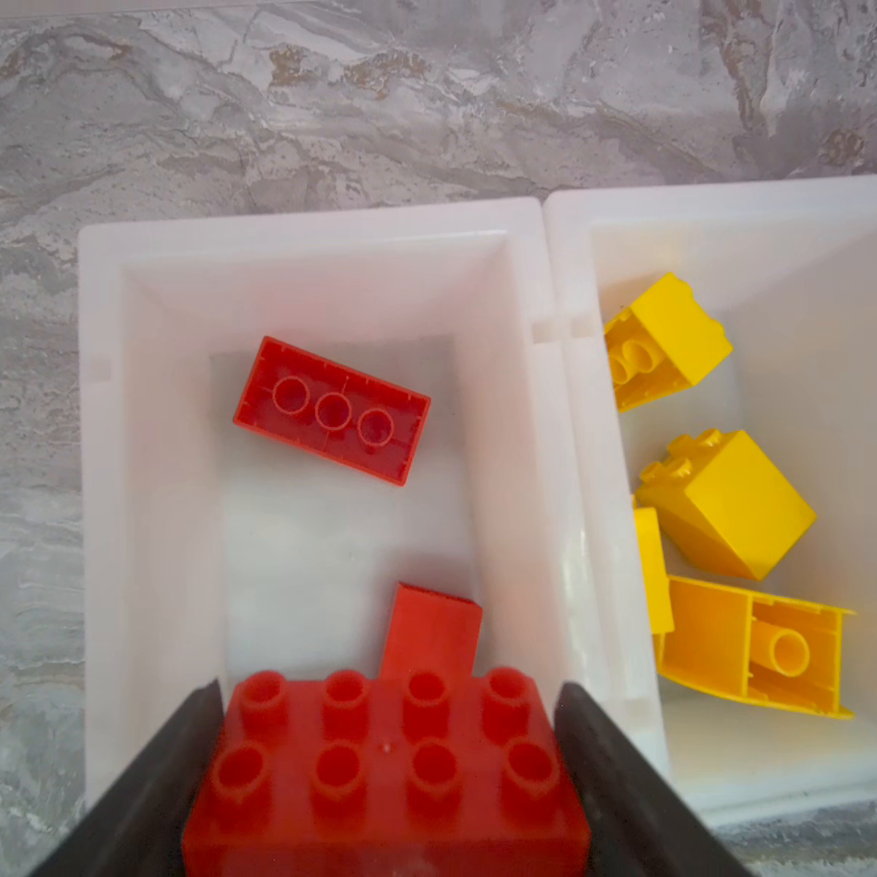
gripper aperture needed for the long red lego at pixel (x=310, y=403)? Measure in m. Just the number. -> 0.031
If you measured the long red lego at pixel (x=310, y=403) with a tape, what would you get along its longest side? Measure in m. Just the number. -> 0.064
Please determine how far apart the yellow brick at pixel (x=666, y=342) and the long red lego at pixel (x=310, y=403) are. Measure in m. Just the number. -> 0.121
